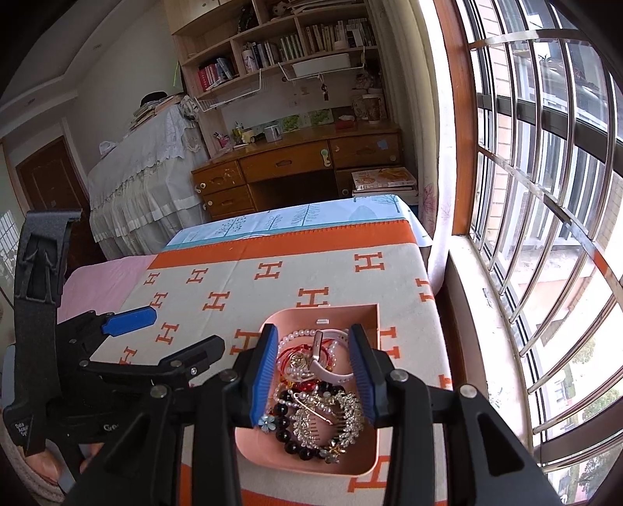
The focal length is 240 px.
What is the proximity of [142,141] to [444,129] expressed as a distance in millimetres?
1818

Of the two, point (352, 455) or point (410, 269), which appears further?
point (410, 269)

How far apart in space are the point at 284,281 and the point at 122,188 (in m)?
1.85

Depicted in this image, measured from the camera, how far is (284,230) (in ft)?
1.70

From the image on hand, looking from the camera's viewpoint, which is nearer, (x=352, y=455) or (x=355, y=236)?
(x=352, y=455)

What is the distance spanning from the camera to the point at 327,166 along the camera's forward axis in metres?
1.09

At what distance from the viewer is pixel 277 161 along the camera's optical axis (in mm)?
1126

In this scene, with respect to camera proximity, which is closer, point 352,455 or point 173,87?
point 352,455

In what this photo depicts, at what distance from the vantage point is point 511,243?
58.8 cm

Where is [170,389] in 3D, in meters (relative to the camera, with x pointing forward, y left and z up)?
(0.065, 0.050, -0.043)

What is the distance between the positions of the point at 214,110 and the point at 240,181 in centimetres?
71.6

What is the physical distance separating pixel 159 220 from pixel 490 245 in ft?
6.16

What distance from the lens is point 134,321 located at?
17.0 cm

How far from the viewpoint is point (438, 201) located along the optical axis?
25.32 inches

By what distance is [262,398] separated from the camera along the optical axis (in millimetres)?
76

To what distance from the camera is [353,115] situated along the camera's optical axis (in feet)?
4.32

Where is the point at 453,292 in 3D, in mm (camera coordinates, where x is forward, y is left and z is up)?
(792, -540, -91)

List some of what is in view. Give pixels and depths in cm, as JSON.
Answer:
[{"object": "tray", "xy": [272, 450], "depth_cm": 18.7}, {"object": "small blue flower charm", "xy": [268, 422], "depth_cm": 20.5}]
